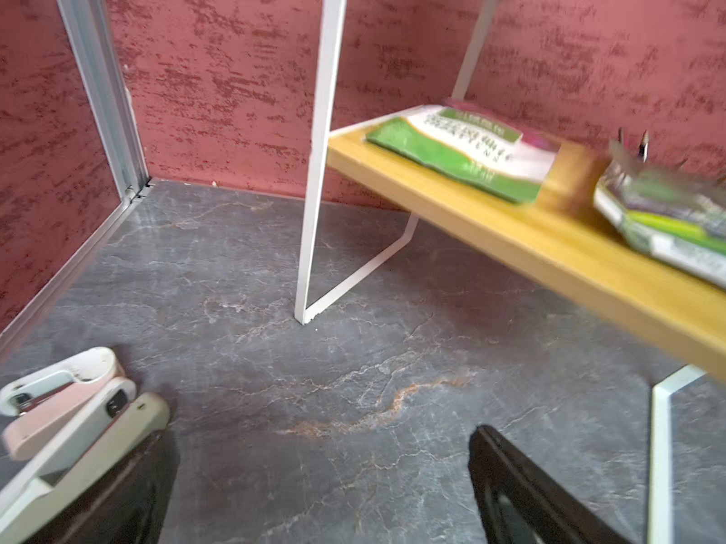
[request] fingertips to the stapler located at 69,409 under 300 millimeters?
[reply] Yes.
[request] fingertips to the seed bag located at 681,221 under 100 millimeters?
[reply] No.
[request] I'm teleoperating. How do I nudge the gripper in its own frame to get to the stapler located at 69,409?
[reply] 157 millimeters to the left, then 70 millimeters down, then 70 millimeters forward.
